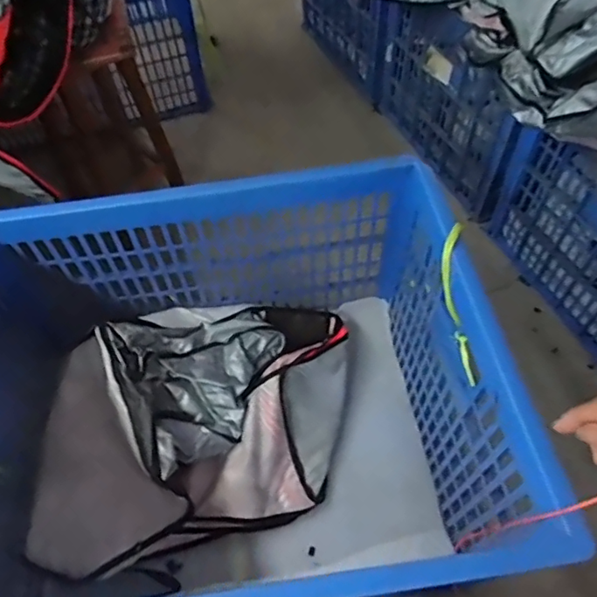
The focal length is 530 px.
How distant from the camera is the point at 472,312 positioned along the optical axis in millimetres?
758

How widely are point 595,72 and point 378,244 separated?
0.499 meters

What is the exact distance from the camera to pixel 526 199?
1326 millimetres

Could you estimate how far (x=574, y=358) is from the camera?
129.6cm

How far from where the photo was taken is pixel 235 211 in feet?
3.025

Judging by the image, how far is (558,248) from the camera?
128.6 cm

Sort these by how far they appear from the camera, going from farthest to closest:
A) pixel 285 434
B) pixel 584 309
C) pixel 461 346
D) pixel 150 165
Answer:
pixel 150 165
pixel 584 309
pixel 285 434
pixel 461 346

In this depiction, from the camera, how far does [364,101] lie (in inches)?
71.60

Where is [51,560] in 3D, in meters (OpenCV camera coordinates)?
(-0.412, 0.434, 0.883)

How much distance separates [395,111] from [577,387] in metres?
0.954

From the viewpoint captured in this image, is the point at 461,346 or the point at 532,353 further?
the point at 532,353

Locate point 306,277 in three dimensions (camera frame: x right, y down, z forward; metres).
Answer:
(0.015, -0.045, 1.101)

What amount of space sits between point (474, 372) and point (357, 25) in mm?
1300

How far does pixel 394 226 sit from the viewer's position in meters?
1.027

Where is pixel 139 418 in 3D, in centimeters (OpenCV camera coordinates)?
(-27.3, 20.4, 90.2)

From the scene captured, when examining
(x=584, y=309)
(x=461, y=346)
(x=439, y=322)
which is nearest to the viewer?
(x=461, y=346)

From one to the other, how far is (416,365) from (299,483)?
0.322m

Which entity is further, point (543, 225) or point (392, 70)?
point (392, 70)

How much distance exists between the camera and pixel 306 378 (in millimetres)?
1071

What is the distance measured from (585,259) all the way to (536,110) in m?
0.485

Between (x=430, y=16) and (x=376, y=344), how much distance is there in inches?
33.08

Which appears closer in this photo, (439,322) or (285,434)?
(439,322)

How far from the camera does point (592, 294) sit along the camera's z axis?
1.260 m
